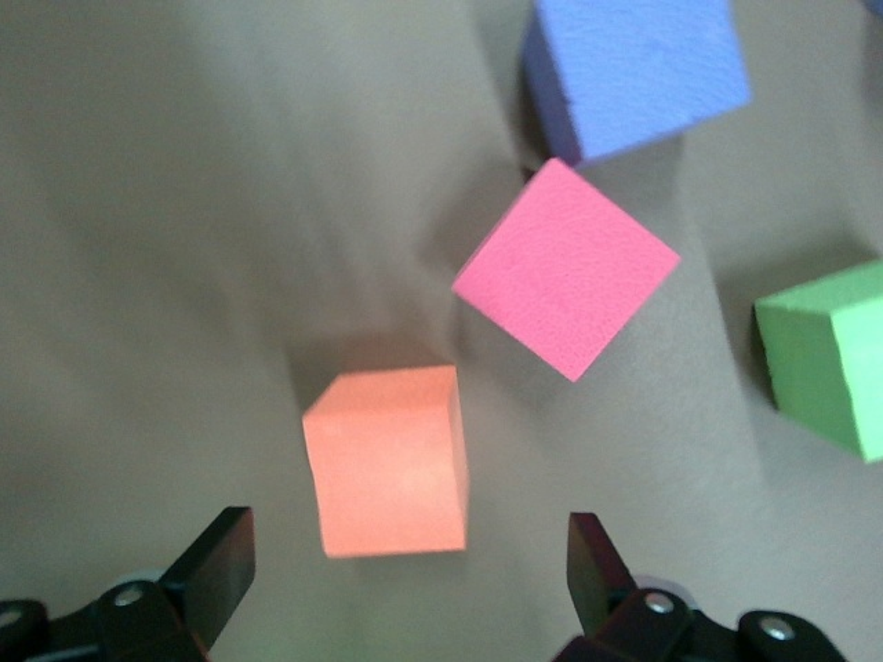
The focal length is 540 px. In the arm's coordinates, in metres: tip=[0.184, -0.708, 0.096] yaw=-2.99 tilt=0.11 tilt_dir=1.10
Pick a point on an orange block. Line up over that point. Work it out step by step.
Orange block: at (384, 430)
Going straight down, the gripper lands at: (424, 486)
Error right in the picture: about -0.014 m
Error up in the picture: about 0.022 m
Picture right, in the arm's axes = (cos(yaw), sin(yaw)) = (cos(-2.99), sin(-2.99)) = (-0.989, -0.151)
Picture up, in the arm's axes = (-sin(yaw), cos(yaw)) = (0.151, -0.989)
Move = error right * picture right + error up * picture up = -0.014 * (-0.989, -0.151) + 0.022 * (0.151, -0.989) = (0.017, -0.020) m
Target = tip + move = (0.184, -0.708) + (0.017, -0.020) = (0.201, -0.728) m
Length of the move = sqrt(0.017^2 + (-0.020)^2) = 0.026 m
Lined up before moving (within 0.02 m)? 0.026 >= 0.02, so no
